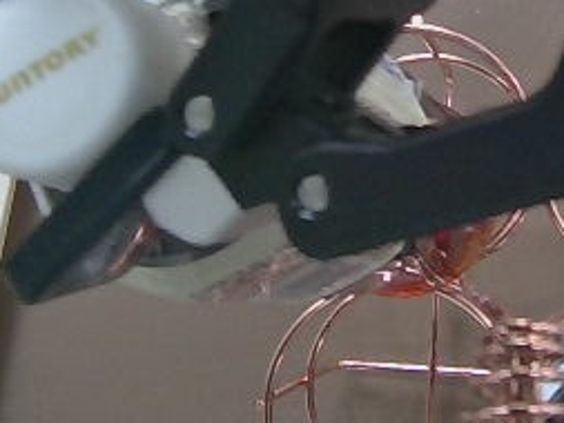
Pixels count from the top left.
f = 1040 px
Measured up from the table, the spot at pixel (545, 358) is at 0.114 metres.
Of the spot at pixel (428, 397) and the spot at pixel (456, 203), the spot at pixel (428, 397) is lower.
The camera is 0.474 metres above the table.
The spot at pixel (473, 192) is 0.328 metres above the table.
